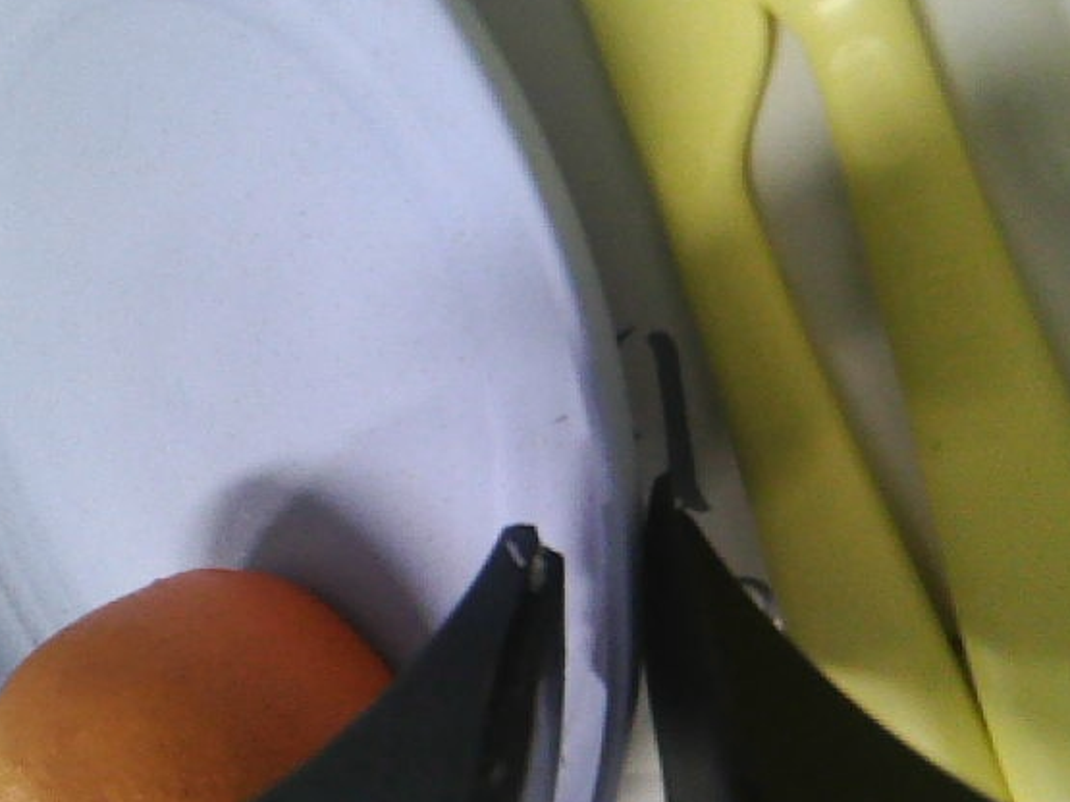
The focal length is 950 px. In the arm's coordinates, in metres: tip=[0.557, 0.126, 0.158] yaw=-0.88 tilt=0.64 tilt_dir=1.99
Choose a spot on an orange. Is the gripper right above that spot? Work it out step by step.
Orange: at (164, 708)
Spot straight below the gripper: (615, 587)
Error right in the image ~ -0.054 m
Error up in the image ~ -0.020 m
Image right, in the arm's axes = (cos(yaw), sin(yaw)) = (cos(-0.88), sin(-0.88)) = (0.637, -0.771)
Image up, in the arm's axes = (-sin(yaw), cos(yaw)) = (0.771, 0.637)
Move = error right * image right + error up * image up = -0.054 * (0.637, -0.771) + (-0.020) * (0.771, 0.637) = (-0.050, 0.029) m
New position = tip + move = (0.557, 0.126) + (-0.050, 0.029) = (0.507, 0.155) m
Distance to move = sqrt((-0.050)**2 + 0.029**2) = 0.058 m
Lined up (within 0.02 m)? 0.058 >= 0.02, so no
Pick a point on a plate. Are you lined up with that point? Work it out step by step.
Plate: at (292, 328)
Spot straight below the gripper: (615, 587)
Error right in the image ~ -0.070 m
Error up in the image ~ 0.025 m
Image right, in the arm's axes = (cos(yaw), sin(yaw)) = (cos(-0.88), sin(-0.88)) = (0.637, -0.771)
Image up, in the arm's axes = (-sin(yaw), cos(yaw)) = (0.771, 0.637)
Move = error right * image right + error up * image up = -0.070 * (0.637, -0.771) + 0.025 * (0.771, 0.637) = (-0.025, 0.070) m
New position = tip + move = (0.557, 0.126) + (-0.025, 0.070) = (0.532, 0.196) m
Distance to move = sqrt((-0.025)**2 + 0.070**2) = 0.074 m
Lined up (within 0.02 m)? 0.074 >= 0.02, so no
